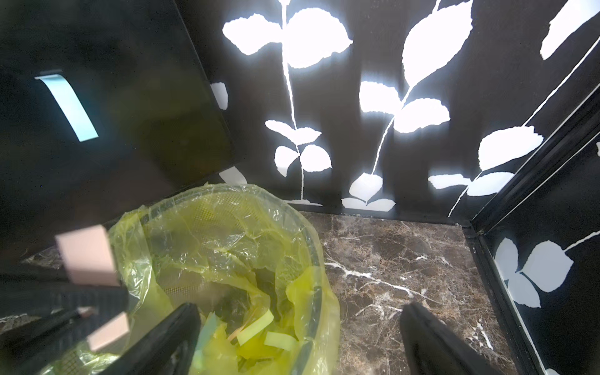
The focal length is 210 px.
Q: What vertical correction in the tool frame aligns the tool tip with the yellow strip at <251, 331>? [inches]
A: 10.7 in down
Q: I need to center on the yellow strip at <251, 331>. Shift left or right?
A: left
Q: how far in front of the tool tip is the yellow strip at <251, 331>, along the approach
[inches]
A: 6.3 in
